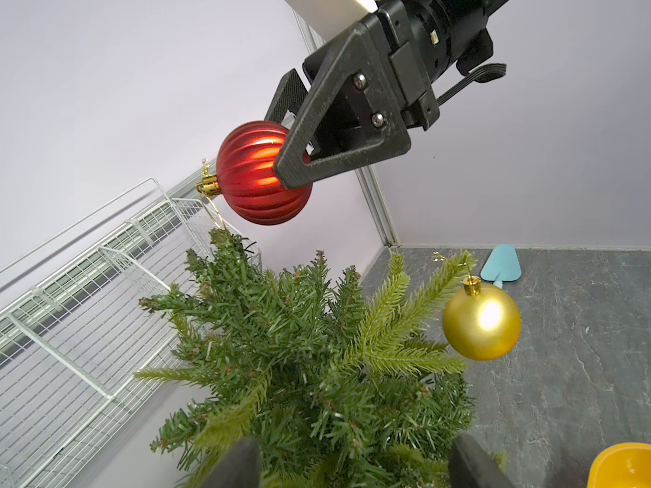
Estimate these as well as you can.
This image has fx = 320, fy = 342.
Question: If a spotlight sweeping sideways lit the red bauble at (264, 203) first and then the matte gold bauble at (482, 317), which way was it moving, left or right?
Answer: Right

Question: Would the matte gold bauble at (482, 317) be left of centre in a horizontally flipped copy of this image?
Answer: Yes

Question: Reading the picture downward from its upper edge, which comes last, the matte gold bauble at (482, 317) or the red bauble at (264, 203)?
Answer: The matte gold bauble

